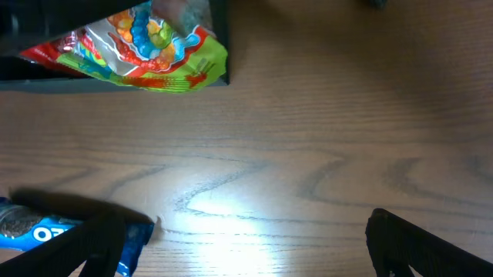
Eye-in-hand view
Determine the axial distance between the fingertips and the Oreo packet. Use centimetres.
11.9 centimeters
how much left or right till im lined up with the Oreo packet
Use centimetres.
Left: 22.1 centimeters
